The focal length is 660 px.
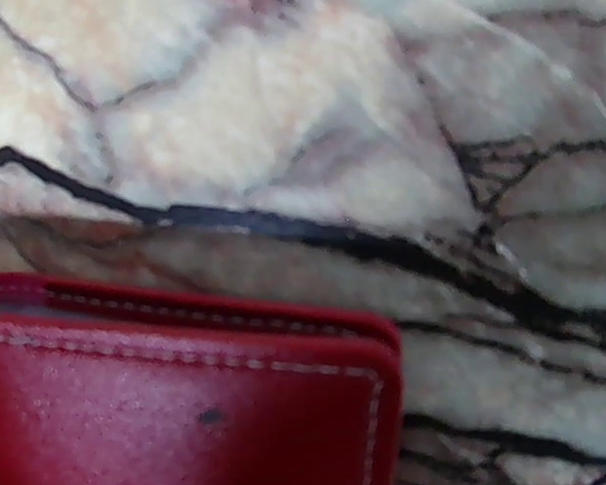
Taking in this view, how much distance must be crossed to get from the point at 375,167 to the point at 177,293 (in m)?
0.034

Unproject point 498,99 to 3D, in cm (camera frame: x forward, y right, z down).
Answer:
(7.9, 2.6, -1.8)

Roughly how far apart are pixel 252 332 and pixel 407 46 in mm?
43

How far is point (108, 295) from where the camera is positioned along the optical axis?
94mm

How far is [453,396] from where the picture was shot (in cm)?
9.2

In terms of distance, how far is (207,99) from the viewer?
9.0 cm

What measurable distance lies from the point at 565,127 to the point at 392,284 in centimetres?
3.2

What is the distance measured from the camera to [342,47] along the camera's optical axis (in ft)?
0.272

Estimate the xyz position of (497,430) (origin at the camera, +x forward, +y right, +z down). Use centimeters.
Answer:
(9.1, 3.0, 2.7)

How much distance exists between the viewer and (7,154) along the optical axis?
0.331ft

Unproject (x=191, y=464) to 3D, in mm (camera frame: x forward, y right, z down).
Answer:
(86, -15, 31)

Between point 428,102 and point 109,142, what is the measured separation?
0.047 meters

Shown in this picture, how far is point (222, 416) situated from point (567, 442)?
2.05 inches

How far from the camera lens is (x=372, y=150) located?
3.37 inches

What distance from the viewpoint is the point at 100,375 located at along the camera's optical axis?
0.085m

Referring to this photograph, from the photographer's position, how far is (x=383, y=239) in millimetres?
89

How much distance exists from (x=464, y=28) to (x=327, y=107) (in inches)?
0.84

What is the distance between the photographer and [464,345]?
8.9 centimetres
